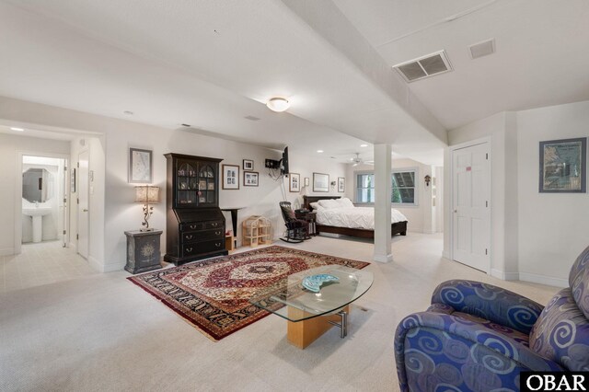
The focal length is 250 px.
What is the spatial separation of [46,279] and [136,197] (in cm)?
155

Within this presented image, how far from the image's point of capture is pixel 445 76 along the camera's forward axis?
8.30 feet

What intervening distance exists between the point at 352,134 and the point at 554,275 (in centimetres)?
329

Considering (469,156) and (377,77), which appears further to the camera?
(469,156)

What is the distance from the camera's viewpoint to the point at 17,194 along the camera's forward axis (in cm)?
480

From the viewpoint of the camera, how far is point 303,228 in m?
6.59

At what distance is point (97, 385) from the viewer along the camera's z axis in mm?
1613

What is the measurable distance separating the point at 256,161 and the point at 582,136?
17.9 ft

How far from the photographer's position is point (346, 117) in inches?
118

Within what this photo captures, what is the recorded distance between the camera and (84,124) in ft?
11.9

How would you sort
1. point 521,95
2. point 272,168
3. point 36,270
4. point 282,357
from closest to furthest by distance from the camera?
point 282,357
point 521,95
point 36,270
point 272,168

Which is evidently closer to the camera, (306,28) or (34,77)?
(306,28)

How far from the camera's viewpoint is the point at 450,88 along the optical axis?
2822 mm

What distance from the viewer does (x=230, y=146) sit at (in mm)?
5602

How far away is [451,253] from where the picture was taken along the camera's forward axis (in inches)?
183

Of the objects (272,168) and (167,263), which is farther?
(272,168)

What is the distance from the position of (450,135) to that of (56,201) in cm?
921

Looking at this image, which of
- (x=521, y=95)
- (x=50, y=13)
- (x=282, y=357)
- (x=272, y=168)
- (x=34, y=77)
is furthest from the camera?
(x=272, y=168)

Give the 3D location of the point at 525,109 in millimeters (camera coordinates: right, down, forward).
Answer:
(3194, -1192, 3512)

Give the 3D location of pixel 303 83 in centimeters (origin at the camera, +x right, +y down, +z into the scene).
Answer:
(7, -94, 211)

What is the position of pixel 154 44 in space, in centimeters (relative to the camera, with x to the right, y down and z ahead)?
(-89, -96, 160)

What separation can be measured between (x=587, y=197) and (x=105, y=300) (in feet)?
19.4

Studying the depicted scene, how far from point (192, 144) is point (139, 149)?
955 millimetres
